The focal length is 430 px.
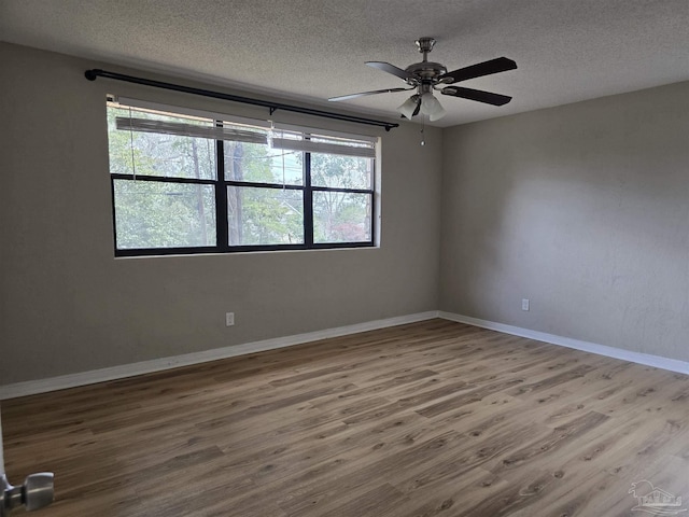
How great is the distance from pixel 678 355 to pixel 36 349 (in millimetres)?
5129

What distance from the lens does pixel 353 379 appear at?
11.5ft

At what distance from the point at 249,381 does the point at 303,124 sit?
2503mm

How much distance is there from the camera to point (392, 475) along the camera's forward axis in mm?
2213

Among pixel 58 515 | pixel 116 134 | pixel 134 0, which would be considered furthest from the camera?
pixel 116 134

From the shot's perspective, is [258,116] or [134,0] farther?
[258,116]

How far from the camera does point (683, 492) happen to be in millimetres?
2070

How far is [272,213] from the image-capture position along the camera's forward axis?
4285mm

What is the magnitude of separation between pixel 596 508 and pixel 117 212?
3628 mm

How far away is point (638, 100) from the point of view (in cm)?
386

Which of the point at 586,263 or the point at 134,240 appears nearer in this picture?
the point at 134,240

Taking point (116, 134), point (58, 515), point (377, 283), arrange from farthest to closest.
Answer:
point (377, 283)
point (116, 134)
point (58, 515)

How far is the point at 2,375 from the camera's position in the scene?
3021 mm

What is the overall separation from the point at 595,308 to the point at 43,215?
4.81 metres

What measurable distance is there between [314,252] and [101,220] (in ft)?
6.51

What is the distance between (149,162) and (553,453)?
139 inches

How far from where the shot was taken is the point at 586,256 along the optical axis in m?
4.29

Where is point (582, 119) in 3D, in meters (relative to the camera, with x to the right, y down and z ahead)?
(2.33, -1.36, 4.25)

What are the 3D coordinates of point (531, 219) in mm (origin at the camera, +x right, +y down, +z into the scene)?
(2036, -428, 4734)

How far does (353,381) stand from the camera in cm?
345

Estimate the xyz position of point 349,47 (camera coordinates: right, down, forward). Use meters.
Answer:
(0.03, -1.43, 2.94)

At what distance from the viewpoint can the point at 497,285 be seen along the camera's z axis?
5086 millimetres

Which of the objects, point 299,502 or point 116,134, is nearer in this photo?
point 299,502
